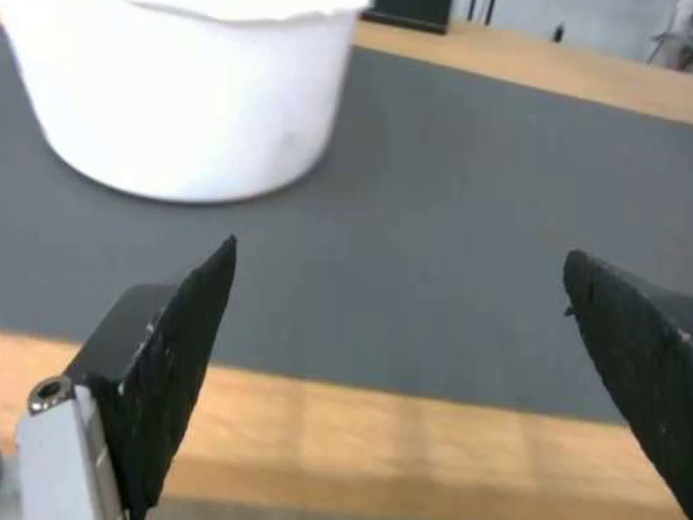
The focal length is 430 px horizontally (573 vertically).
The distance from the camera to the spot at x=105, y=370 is 8 cm.
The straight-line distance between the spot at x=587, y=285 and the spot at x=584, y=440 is 10 cm.
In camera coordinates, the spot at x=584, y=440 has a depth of 19 cm.
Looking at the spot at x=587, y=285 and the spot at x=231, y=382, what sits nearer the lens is the spot at x=587, y=285.
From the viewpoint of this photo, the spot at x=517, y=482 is 17 cm away.
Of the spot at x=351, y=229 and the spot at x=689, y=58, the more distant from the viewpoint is the spot at x=689, y=58.
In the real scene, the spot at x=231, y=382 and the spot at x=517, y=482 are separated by 12 cm, point to point.
